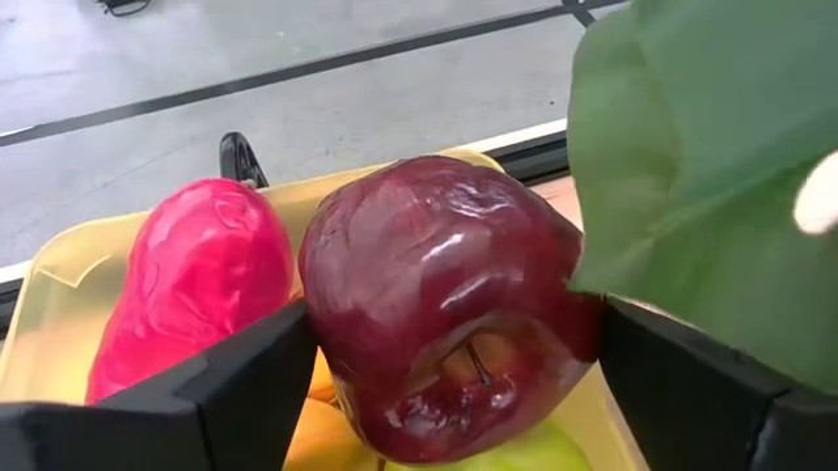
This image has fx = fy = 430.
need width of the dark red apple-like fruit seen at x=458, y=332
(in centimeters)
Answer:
6
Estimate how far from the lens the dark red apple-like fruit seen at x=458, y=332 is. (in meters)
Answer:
0.08
